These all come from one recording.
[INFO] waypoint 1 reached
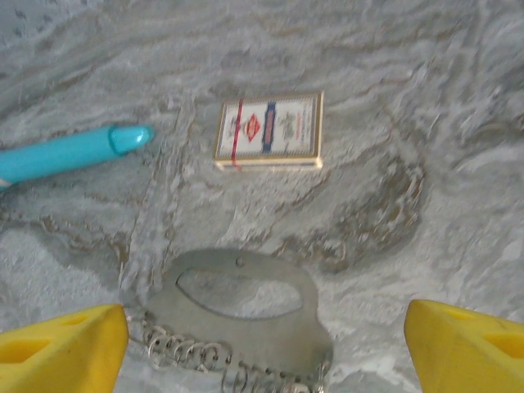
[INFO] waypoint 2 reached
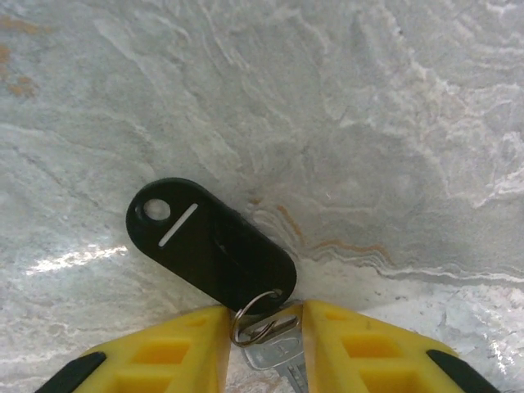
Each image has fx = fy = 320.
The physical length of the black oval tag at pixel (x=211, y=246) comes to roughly 5 cm.
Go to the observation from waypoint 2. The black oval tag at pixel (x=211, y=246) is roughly 2 cm across.
